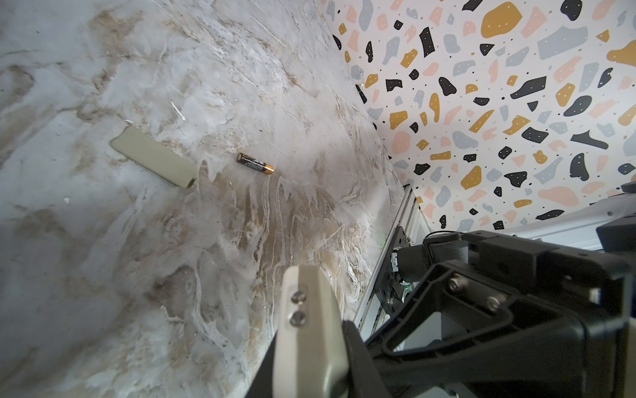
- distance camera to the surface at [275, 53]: 35 cm
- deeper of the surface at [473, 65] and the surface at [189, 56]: the surface at [473, 65]
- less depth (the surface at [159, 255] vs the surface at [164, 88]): the surface at [159, 255]
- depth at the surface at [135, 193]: 17 cm
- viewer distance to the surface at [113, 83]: 18 cm
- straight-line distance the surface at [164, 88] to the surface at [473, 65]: 63 cm
